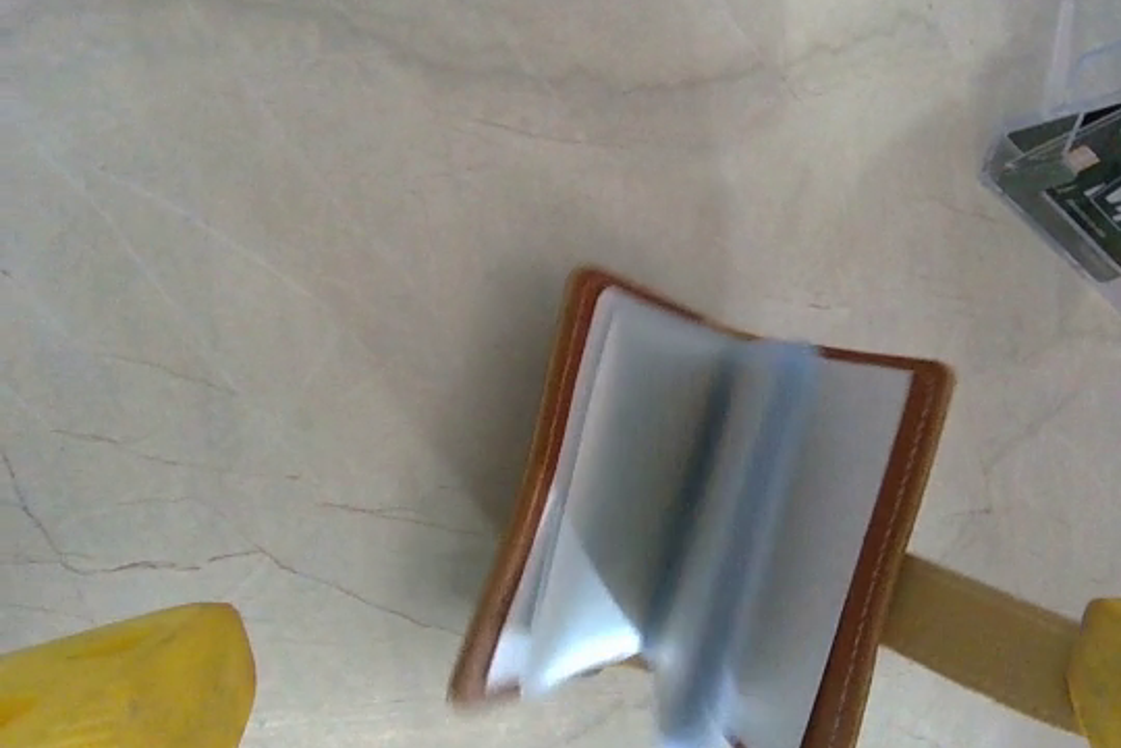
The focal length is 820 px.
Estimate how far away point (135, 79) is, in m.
0.16
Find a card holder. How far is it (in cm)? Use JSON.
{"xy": [758, 539], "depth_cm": 17.6}
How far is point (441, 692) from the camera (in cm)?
20.7
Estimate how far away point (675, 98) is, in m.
0.23
